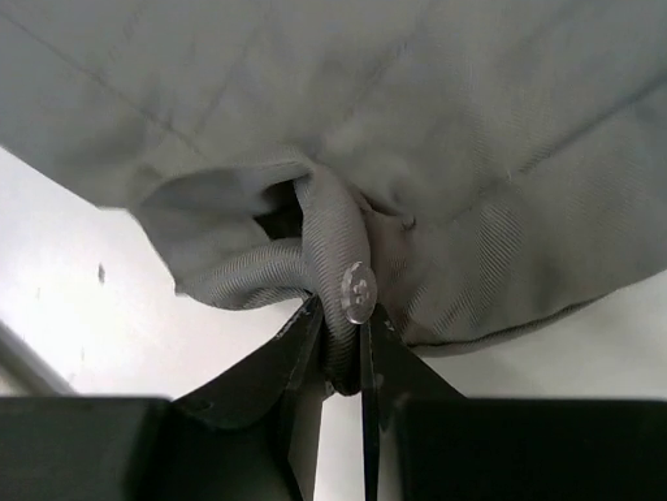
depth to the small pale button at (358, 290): 13.5 centimeters
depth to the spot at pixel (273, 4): 18.4 centimeters
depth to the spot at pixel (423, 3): 16.4 centimeters
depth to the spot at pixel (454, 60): 16.1 centimeters
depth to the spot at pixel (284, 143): 18.5 centimeters
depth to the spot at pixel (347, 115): 17.5 centimeters
